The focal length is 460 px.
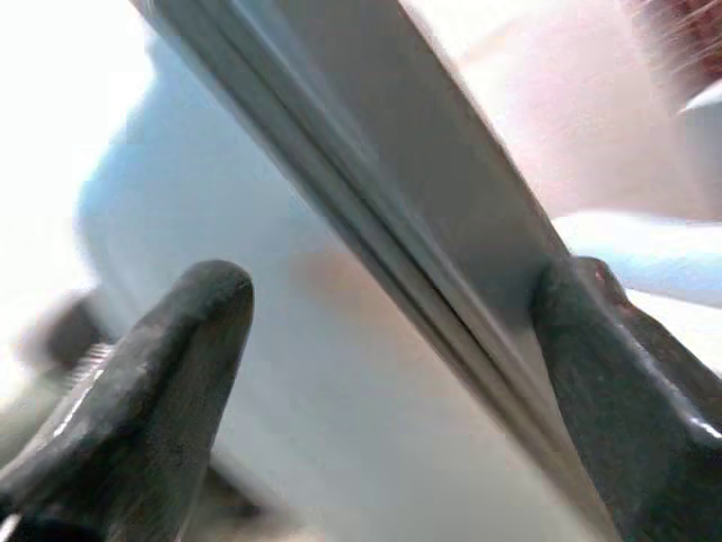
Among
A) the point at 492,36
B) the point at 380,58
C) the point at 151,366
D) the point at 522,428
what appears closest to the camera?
the point at 151,366

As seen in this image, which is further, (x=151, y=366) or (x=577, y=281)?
(x=577, y=281)

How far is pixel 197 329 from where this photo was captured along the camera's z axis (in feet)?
0.241

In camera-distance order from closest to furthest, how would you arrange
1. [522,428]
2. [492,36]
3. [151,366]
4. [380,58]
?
[151,366]
[380,58]
[522,428]
[492,36]

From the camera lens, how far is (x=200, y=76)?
0.090 m

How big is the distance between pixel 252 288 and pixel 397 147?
1.77 inches

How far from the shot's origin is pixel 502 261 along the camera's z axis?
0.096 metres

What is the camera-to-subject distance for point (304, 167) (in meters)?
0.088

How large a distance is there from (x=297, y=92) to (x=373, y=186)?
0.87 inches

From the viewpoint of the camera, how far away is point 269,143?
0.088 metres

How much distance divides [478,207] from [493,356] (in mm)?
33

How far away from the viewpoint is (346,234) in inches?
3.64

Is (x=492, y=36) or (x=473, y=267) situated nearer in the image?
(x=473, y=267)

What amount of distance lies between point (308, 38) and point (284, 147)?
0.064 feet

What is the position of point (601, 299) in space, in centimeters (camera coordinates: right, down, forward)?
(4.3, 0.6, 8.2)

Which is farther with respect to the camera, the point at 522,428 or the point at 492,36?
the point at 492,36

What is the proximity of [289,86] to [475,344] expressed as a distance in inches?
2.63

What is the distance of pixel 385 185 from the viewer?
0.286ft

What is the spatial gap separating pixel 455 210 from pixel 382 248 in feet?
0.054

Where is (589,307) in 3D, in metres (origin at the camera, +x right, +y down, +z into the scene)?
(0.041, 0.008, 0.082)

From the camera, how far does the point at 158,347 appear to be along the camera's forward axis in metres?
0.065

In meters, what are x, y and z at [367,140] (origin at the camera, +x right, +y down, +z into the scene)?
(0.001, -0.023, 0.085)

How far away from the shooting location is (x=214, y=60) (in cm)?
8.7
